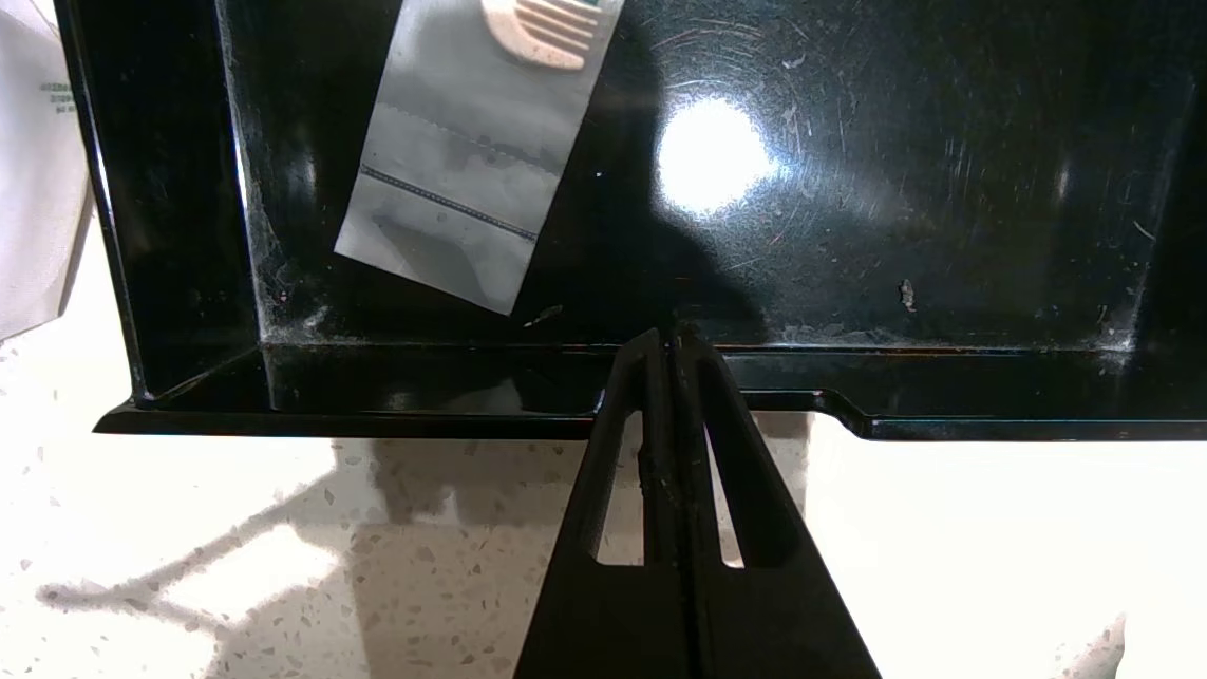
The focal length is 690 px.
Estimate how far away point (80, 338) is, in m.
0.16
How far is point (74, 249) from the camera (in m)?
0.16
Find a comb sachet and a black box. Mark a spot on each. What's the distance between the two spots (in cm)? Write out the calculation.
Comb sachet: at (470, 158), depth: about 14.0 cm
Black box: at (881, 264), depth: about 14.8 cm
Difference across the image: about 8.9 cm
Depth difference = 14.8 - 14.0 = 0.8 cm
Distance = sqrt(difference across the image^2 + depth difference^2) = sqrt(8.9^2 + 0.8^2) = 8.9 cm
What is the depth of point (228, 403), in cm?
11.9
